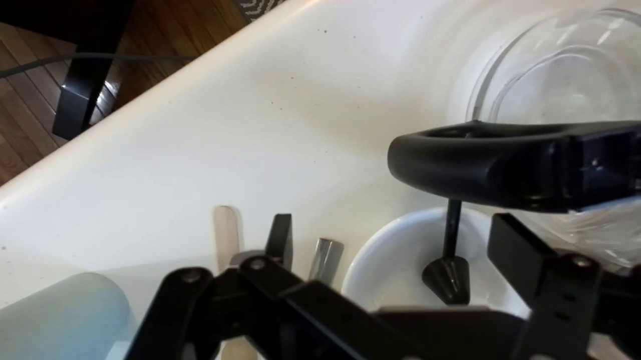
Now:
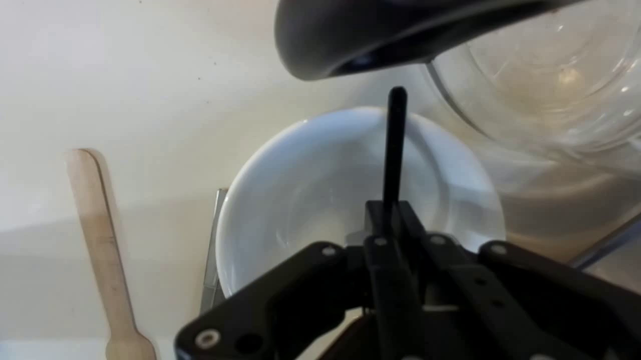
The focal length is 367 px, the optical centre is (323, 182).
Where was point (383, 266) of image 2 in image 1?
on the gripper
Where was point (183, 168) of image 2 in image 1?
[296, 220]
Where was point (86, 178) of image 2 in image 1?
[226, 225]
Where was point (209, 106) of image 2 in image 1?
[319, 179]
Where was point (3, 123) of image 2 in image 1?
[173, 184]
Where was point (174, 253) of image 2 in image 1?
hidden
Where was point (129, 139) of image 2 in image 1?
[261, 199]
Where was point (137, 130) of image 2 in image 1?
[267, 193]
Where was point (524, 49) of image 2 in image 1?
hidden
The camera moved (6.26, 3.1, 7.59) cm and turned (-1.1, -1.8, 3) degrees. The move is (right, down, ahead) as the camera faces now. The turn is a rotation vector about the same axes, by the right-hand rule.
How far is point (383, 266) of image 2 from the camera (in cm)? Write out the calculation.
Same point in image 1: it moves with the camera, so can't triangulate
Depth by eye ≈ 10.5 cm
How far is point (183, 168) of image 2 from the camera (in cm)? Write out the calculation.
Same point in image 1: (296, 220)
Lens distortion: small
Corrected for the turn = (296, 220) rotated by (1.1, 1.8, -3) degrees = (309, 214)
Shift in x = 309 - 183 = 126 px
Pixels from centre = 309 - 323 = -14 px
Depth = (focal length * move right - pixels from centre * move ahead) / shift = (367 * 6.26 - (-14) * 7.59) / 126 = (2297.42 - (-106.26)) / 126 = 2403.68 / 126 = 19.1 cm
